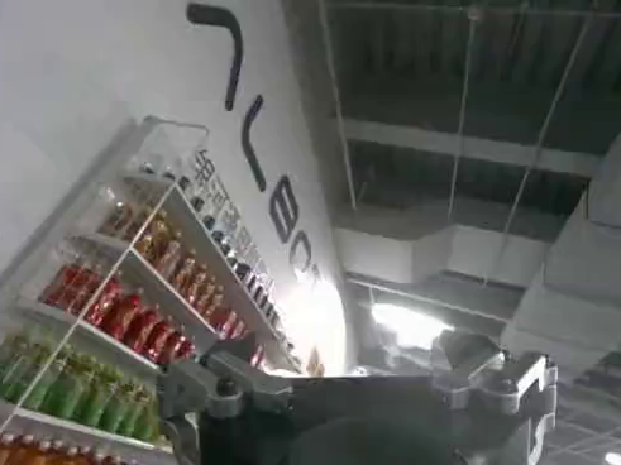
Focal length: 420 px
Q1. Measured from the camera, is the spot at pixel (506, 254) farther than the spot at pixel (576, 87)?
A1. yes

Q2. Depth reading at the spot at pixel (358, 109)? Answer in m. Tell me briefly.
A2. About 4.3 metres.

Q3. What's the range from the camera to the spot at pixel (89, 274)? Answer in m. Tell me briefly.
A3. It's roughly 1.7 metres from the lens.

